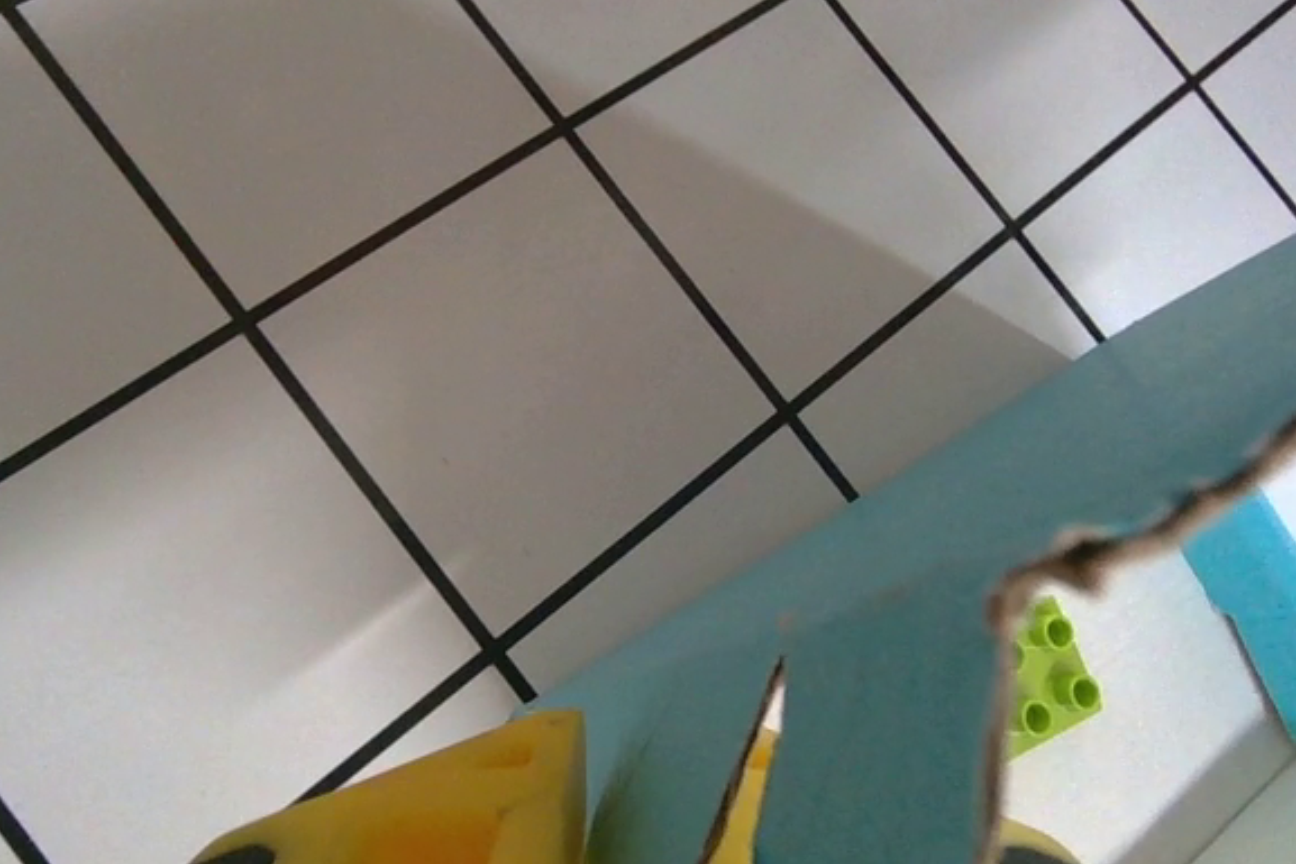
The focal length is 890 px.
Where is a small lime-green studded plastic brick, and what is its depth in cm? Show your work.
Pixel: (1059, 694)
Edges: (1055, 600), (1055, 734)
Size in the image = 734 - 600 = 134 px
Physical size ≈ 3.5 cm
Distance from the camera = focal length · physical size / size in the image = 890 · 3.5 / 134 = 23.2 cm
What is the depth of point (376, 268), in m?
0.225
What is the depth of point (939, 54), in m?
0.280
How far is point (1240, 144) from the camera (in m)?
0.304
